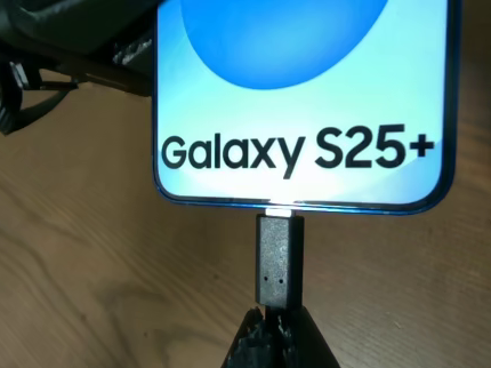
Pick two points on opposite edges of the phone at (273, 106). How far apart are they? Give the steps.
Real size ~ 7.3 cm
Endpoints: (153, 106), (456, 106)
Size in pixels = 456 - 153 = 303 px
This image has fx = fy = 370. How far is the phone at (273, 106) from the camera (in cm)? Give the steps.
Depth = focal length * real size / size in pixels = 370 * 7.3 / 303 = 8.9 cm
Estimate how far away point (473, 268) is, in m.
0.24
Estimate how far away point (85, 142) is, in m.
0.49
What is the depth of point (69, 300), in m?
0.43
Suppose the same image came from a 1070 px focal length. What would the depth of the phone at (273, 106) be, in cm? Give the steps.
Depth = focal length * real size / size in pixels = 1070 * 7.3 / 303 = 25.8 cm
